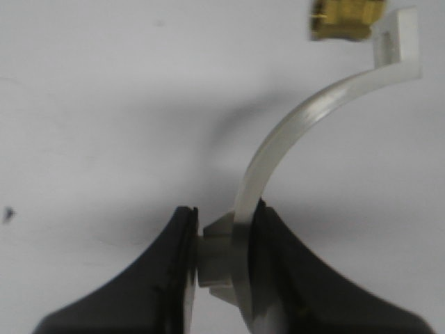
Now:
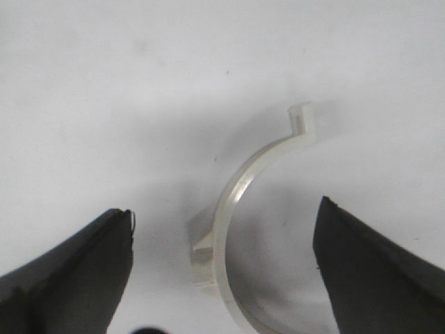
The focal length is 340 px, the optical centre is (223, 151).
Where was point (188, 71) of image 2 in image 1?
out of view
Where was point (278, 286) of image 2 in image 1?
out of view
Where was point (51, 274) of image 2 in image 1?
on the gripper
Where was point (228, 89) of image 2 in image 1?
out of view
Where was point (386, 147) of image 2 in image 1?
out of view
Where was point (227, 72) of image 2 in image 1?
out of view
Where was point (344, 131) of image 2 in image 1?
out of view
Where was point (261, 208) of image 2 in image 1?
out of view
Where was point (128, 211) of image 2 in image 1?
on the gripper
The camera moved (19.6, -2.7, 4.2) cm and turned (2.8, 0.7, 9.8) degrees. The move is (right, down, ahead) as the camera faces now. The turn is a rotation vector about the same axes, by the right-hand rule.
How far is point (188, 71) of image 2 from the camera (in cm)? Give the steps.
In image 1: out of view, so can't triangulate
Depth by eye ≈ 18.7 cm
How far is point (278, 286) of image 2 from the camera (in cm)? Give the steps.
In image 1: out of view, so can't triangulate
Depth by eye ≈ 19.1 cm
